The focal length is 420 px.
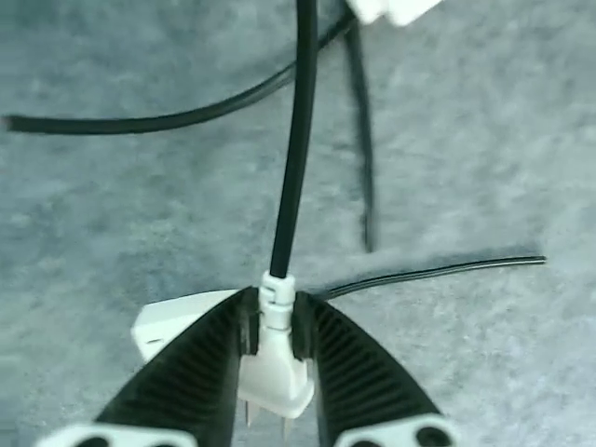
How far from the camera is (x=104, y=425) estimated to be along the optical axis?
75mm

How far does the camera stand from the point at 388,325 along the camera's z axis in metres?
0.20

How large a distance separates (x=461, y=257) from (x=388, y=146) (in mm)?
62

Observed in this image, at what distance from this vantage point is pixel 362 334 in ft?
0.35

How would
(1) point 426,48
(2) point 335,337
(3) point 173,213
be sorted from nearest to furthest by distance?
(2) point 335,337
(1) point 426,48
(3) point 173,213

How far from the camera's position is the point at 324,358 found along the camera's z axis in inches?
4.03

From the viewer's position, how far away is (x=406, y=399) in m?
0.09

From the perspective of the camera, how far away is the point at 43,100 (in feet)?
0.54

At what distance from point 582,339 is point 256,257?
6.52 inches

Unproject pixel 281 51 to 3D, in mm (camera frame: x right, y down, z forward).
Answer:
(-11, -65, 158)

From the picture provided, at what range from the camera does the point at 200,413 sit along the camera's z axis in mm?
83

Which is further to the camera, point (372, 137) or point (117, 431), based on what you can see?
point (372, 137)

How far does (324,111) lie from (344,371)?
10.5 cm

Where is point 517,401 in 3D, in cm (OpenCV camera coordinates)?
(11.0, 9.4, 22.3)

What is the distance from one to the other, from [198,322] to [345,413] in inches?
1.78

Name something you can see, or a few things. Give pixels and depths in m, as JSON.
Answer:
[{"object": "white plug", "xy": [277, 377], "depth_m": 0.122}, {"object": "white block", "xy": [169, 326], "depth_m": 0.182}]

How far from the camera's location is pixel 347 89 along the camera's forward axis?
16.3cm

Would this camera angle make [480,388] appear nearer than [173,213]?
No
